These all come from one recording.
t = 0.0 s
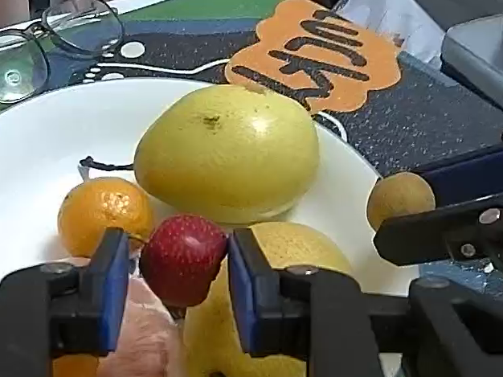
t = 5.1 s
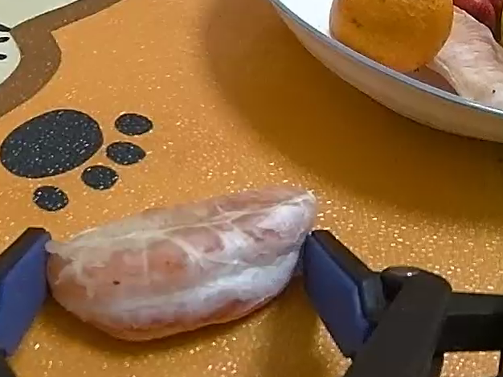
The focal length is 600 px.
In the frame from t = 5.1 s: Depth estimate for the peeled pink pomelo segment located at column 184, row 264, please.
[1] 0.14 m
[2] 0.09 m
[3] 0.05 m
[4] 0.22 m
[1]
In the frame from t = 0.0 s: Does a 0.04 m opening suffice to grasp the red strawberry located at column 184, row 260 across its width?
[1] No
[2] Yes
[2]
